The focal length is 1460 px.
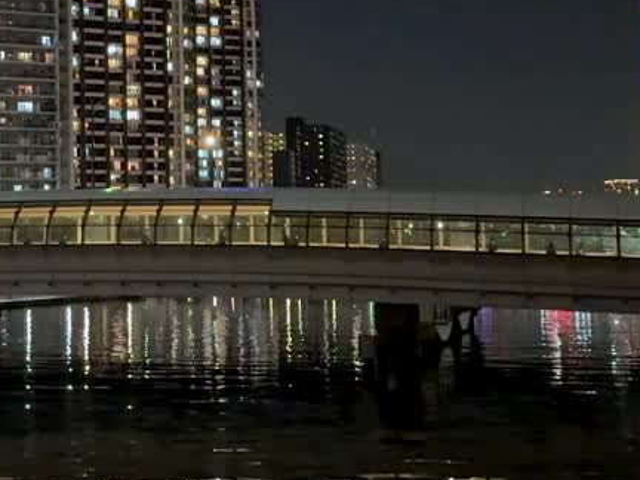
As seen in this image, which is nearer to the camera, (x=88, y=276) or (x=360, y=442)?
(x=360, y=442)

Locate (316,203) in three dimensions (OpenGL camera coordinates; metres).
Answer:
(-0.25, 1.95, -78.97)

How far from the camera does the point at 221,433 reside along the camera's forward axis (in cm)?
6010

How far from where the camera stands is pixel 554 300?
75.1 meters

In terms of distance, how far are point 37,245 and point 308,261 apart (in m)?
14.4

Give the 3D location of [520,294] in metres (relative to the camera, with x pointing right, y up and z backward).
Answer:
(9.85, -2.64, -75.44)

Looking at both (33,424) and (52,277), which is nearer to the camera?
(33,424)

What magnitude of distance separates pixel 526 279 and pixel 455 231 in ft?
16.7

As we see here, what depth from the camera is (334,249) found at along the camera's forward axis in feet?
249

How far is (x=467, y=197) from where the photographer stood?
79.2 metres

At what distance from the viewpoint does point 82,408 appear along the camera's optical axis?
70.5m

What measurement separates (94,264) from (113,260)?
3.46 ft

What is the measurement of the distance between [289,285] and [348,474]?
28.6 m

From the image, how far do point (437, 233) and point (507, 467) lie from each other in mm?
28905

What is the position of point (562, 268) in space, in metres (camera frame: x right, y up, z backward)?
(11.78, -1.36, -74.88)

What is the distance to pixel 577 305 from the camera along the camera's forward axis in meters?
75.2

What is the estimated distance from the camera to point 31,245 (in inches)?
3025

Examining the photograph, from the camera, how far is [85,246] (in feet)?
252

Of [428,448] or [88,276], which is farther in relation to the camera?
[88,276]

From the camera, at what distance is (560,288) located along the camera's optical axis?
75058mm

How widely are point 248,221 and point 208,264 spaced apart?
386cm
